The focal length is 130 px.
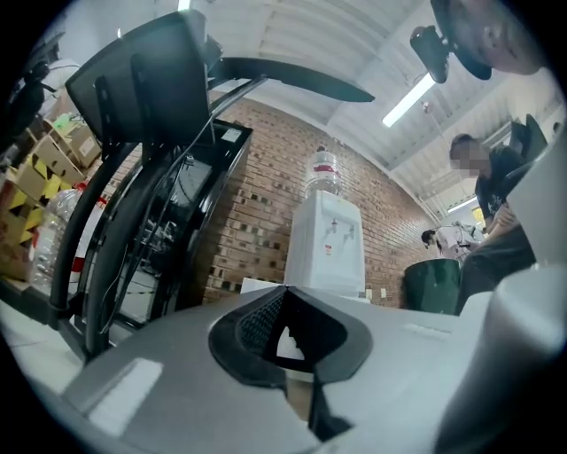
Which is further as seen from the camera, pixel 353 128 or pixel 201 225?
pixel 353 128

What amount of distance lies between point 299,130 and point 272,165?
0.808m

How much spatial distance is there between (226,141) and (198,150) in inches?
4.97

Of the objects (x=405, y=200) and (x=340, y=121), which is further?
(x=405, y=200)

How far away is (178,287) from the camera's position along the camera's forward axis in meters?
0.261

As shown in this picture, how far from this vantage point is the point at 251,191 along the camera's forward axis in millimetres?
915

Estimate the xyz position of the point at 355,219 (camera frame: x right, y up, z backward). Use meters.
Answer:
(0.359, 0.024, -0.629)

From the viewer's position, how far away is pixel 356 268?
55.0cm

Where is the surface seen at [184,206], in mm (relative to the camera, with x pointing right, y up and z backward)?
(-301, 54, -344)

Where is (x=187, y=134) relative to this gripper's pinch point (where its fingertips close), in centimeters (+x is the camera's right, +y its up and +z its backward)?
(-19.2, 22.3, -8.0)

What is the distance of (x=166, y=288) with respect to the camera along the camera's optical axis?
25.1 centimetres

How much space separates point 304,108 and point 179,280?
2.601 m

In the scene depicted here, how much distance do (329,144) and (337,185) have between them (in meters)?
1.207

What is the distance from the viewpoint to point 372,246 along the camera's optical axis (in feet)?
3.971

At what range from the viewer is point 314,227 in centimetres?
52.6

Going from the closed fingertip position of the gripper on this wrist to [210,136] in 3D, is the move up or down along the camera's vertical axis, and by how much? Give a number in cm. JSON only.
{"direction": "up", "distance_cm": 21.5}

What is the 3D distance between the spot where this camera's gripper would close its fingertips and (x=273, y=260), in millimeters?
722

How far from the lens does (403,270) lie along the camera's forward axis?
132.3 cm

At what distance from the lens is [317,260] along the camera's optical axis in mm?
475

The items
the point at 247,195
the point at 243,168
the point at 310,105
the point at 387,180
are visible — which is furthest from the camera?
the point at 387,180

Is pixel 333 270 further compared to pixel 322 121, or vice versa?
pixel 322 121

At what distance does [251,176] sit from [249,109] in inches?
42.68

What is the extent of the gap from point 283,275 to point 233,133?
0.818 m

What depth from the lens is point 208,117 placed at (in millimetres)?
161

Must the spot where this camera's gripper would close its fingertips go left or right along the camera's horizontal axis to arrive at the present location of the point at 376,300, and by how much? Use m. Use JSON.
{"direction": "right", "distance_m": 0.837}

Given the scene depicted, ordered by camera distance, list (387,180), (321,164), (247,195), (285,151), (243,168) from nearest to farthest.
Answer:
(243,168) < (321,164) < (247,195) < (285,151) < (387,180)

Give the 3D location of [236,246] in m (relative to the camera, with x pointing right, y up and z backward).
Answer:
(-0.287, -0.129, -0.752)
